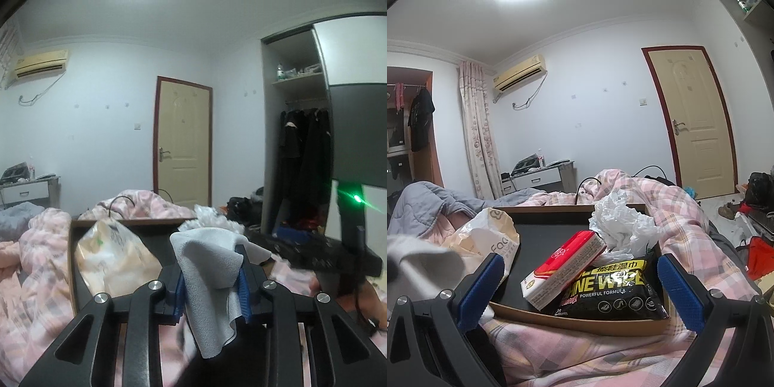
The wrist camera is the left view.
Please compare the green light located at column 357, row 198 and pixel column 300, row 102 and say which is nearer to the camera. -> the green light located at column 357, row 198
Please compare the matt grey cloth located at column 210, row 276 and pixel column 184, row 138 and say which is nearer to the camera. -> the matt grey cloth located at column 210, row 276
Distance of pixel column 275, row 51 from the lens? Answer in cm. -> about 113.8 cm
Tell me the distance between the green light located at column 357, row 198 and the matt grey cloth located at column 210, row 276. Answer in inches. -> about 6.5 in
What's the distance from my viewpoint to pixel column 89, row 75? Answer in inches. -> about 65.6 in
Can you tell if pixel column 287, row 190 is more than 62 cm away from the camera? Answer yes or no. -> yes
